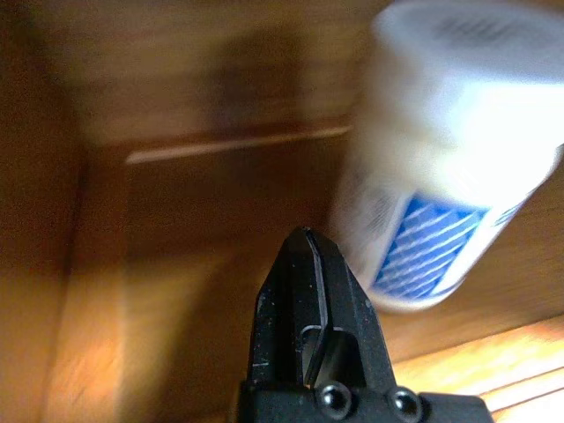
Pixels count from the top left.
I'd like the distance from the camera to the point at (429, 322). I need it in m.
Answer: Roughly 0.132 meters.
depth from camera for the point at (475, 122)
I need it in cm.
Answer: Estimated at 7.7 centimeters.
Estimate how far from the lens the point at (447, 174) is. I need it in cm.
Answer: Estimated at 8.8 centimeters.
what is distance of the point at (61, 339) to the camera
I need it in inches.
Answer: That's 4.9 inches.
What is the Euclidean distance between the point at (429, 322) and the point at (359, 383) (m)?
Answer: 0.078 meters or so.
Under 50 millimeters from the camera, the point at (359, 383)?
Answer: no
